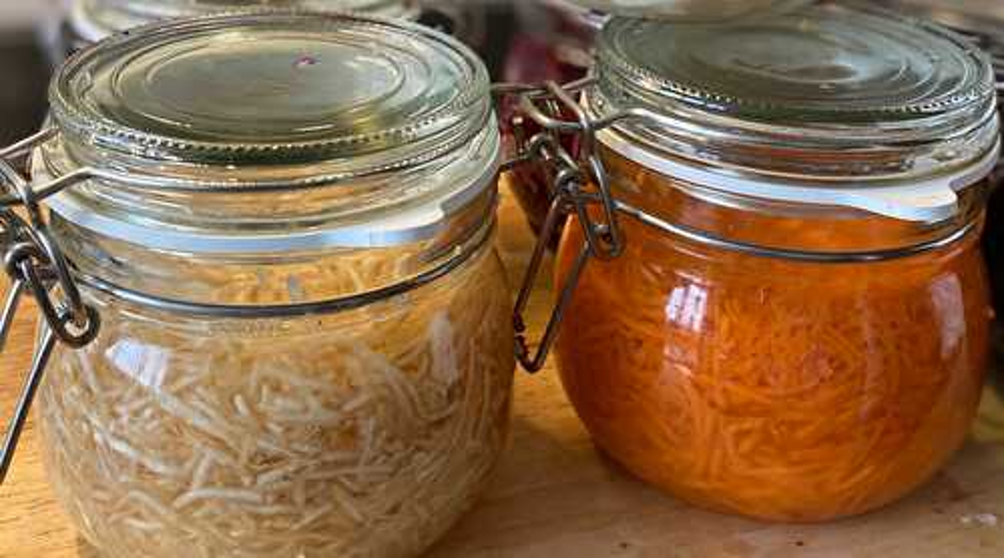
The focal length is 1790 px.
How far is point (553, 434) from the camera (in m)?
0.465
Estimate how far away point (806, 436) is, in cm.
41.7
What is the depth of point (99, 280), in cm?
37.7
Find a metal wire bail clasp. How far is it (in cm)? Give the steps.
Location: (565, 193)
Edges: (539, 370), (561, 85)
Size in the image = √((561 − 539)² + (370 − 85)²) = 286 px
Physical size ≈ 6.6 cm
Depth = focal length × physical size ÷ size in the image = 1790 × 6.6 ÷ 286 = 41.3 cm
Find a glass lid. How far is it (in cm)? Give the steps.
Location: (274, 133)
Edges: (37, 153), (494, 125)
Size in the image = √((494 − 37)² + (153 − 125)²) = 458 px
Physical size ≈ 9.6 cm
Depth = focal length × physical size ÷ size in the image = 1790 × 9.6 ÷ 458 = 37.5 cm
